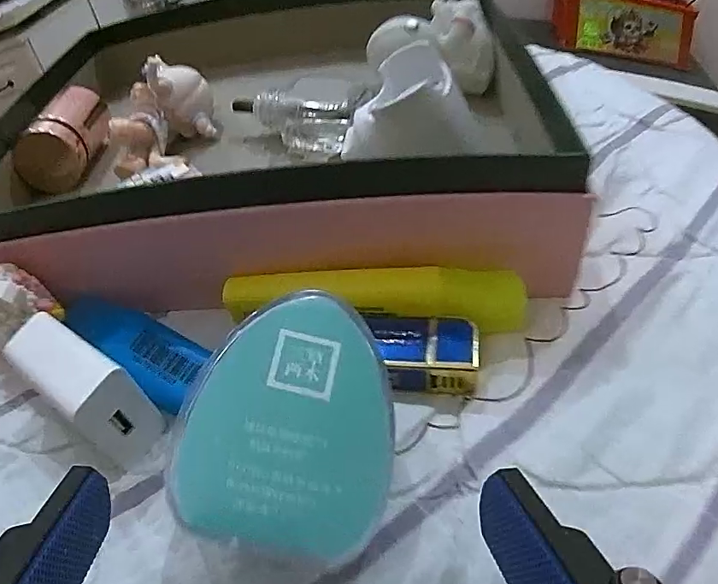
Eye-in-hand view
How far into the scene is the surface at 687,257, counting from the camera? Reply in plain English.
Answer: In camera coordinates, the surface at 687,257 has a depth of 188mm.
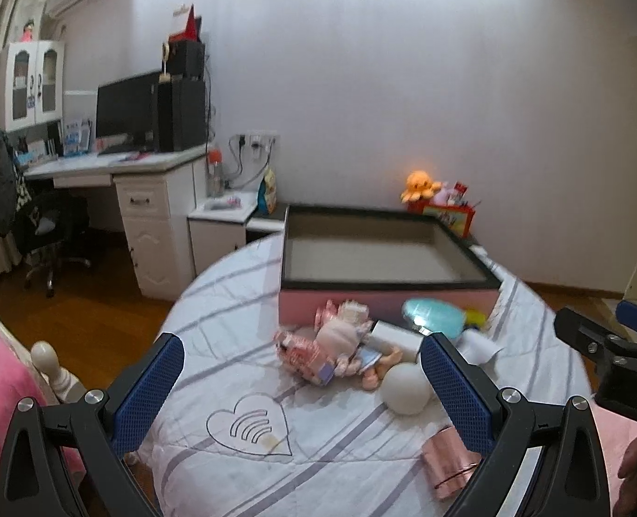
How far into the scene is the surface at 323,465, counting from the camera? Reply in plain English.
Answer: In camera coordinates, the surface at 323,465 has a depth of 170mm.
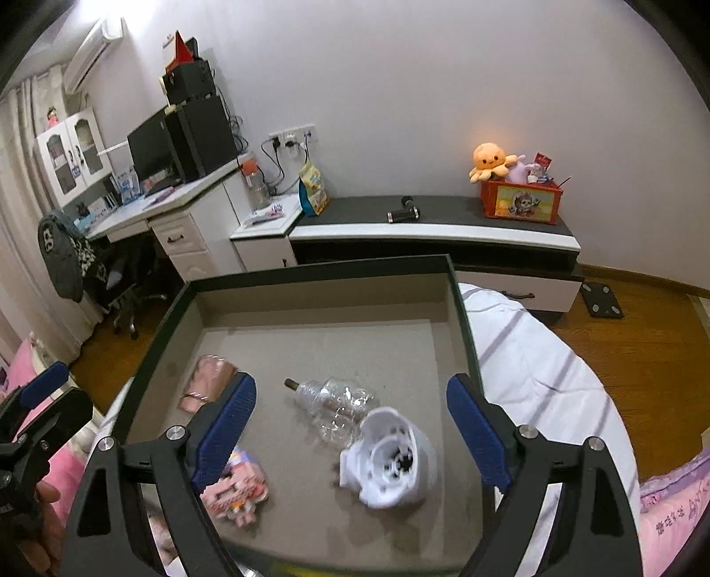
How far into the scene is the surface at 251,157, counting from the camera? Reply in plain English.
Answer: In camera coordinates, the surface at 251,157 has a depth of 1159mm.
